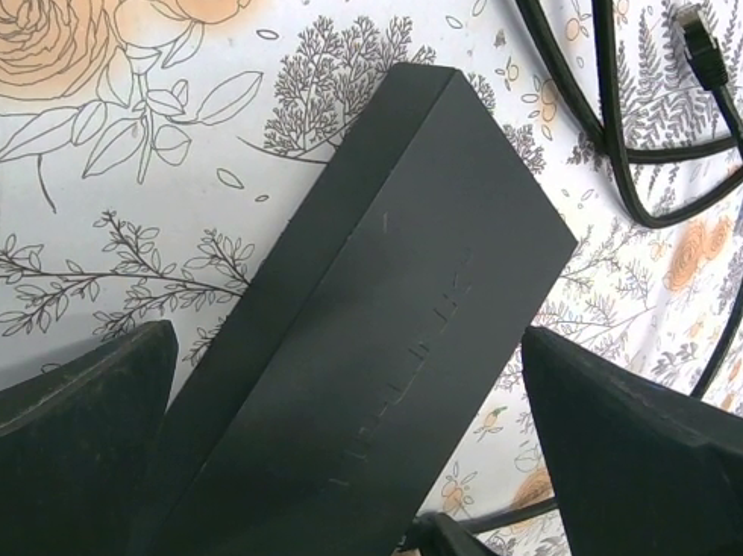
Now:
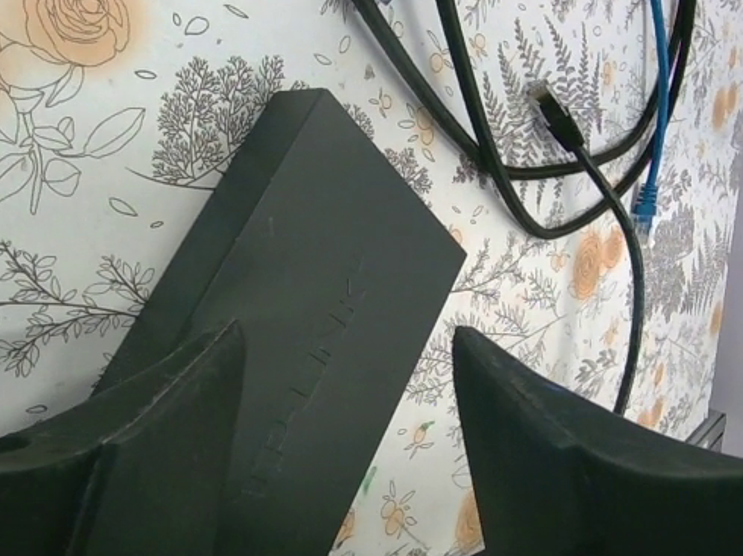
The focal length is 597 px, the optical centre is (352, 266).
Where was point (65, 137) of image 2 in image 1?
[179, 101]
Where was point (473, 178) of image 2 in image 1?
[589, 159]
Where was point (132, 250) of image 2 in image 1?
[235, 225]
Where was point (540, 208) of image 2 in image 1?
[651, 194]
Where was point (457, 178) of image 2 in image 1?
[572, 158]
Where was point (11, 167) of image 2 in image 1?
[122, 133]
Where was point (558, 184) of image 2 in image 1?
[675, 169]
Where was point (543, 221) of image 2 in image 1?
[651, 208]
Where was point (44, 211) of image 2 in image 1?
[151, 180]
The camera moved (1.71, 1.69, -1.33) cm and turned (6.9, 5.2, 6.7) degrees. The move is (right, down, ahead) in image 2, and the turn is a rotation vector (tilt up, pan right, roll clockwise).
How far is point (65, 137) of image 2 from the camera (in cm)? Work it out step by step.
Same point in image 1: (179, 101)
Lens distortion: small
Without the rotation = (179, 101) rotated by (-6.9, -5.2, -6.7) degrees = (109, 197)
Disparity in y = 197 - 137 = 60 px
Pixels from centre = 197 - 266 = -69 px
Depth = (focal length * move down - pixels from centre * move ahead) / disparity = (597 * 1.69 - (-69) * (-1.33)) / 60 = (1008.93 - 91.77) / 60 = 917.16 / 60 = 15.3 cm
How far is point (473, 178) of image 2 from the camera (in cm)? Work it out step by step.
Same point in image 1: (589, 159)
Lens distortion: small
Without the rotation = (589, 159) rotated by (-6.9, -5.2, -6.7) degrees = (516, 211)
Disparity in x = 516 - 473 = 43 px
Pixels from centre = 516 - 352 = 164 px
Depth = (focal length * move right - pixels from centre * move ahead) / disparity = (597 * 1.71 - 164 * (-1.33)) / 43 = (1020.87 - (-218.12)) / 43 = 1238.99 / 43 = 28.8 cm
